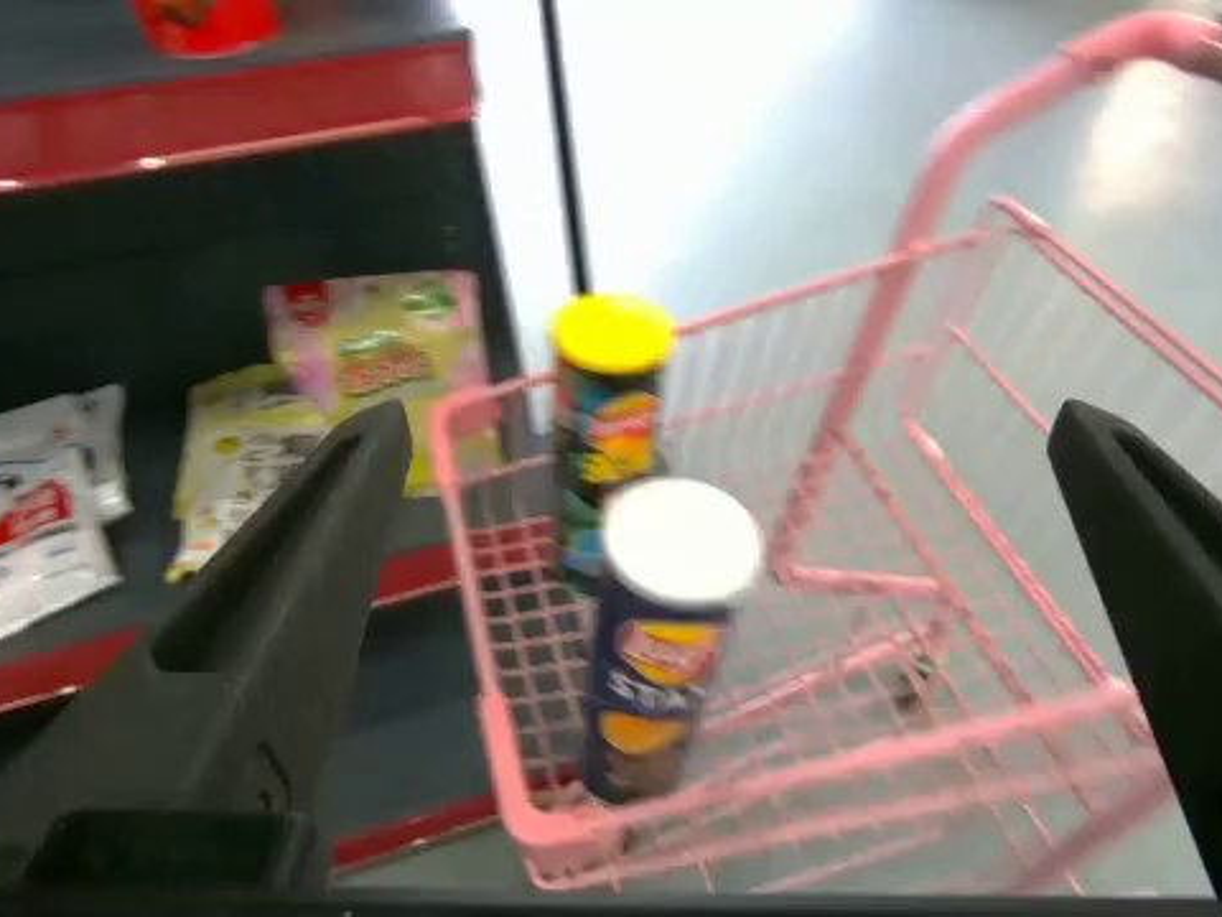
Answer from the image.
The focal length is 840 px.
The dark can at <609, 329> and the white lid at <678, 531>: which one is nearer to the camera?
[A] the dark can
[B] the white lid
[B] the white lid
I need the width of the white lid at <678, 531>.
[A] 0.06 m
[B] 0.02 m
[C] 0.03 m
[A] 0.06 m
